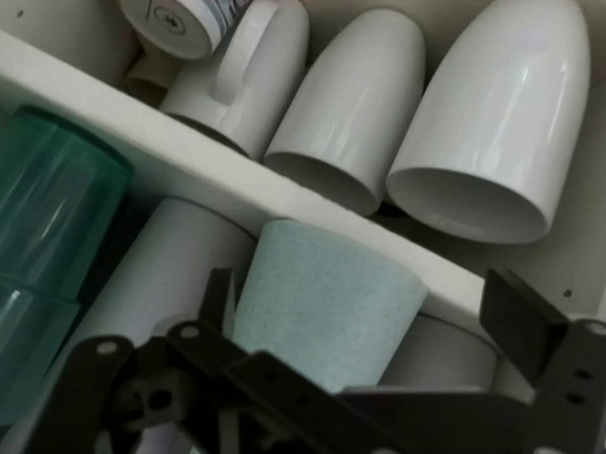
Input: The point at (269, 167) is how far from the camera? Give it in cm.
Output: 36.1
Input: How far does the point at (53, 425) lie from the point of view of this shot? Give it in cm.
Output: 8.2
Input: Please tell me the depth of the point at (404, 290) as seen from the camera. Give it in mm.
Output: 219
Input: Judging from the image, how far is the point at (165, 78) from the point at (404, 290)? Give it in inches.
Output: 11.9
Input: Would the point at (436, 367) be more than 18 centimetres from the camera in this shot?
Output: Yes.
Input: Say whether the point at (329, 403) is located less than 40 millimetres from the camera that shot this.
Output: No.
